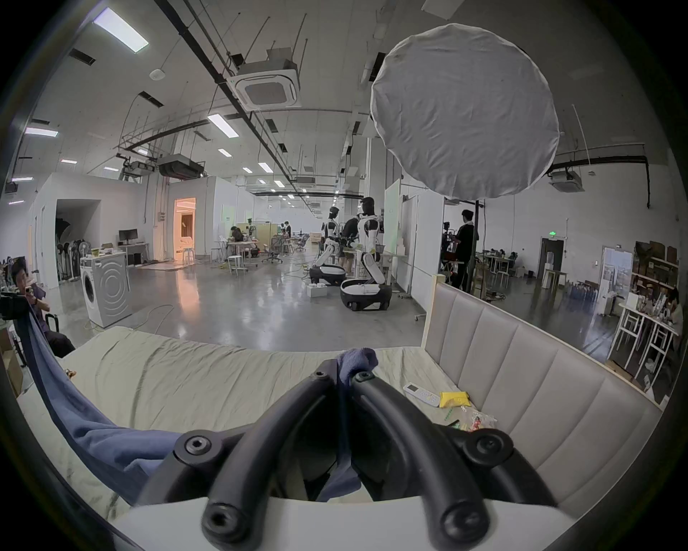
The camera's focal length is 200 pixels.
depth of the spot at 233,259
Measure in m.
5.6 m

Which of the spot at 216,139 and the spot at 249,328 is the camera farther from?
the spot at 216,139

Which one is deeper in the image, the spot at 280,264 or the spot at 291,400?
the spot at 280,264

